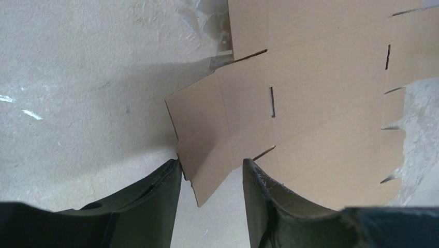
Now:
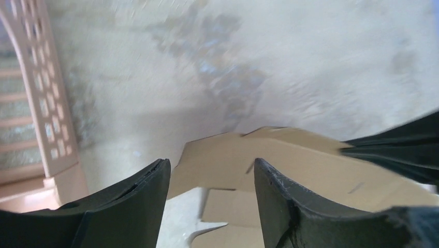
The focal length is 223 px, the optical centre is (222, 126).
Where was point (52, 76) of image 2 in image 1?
out of view
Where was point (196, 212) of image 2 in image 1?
hidden
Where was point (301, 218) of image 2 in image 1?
on the gripper
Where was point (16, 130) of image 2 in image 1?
out of view
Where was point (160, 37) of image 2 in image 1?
out of view
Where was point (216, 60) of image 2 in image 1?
out of view
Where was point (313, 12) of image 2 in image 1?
out of view
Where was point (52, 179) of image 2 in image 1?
out of view
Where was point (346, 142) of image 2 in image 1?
moved
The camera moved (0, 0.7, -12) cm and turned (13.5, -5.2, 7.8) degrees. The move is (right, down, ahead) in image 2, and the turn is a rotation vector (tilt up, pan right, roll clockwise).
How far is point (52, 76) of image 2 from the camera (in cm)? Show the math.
In image 1: out of view, so can't triangulate
Estimated depth ≈ 20.7 cm
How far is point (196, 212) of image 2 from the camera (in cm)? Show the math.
In image 1: hidden, so can't triangulate
Estimated depth ≈ 28.2 cm
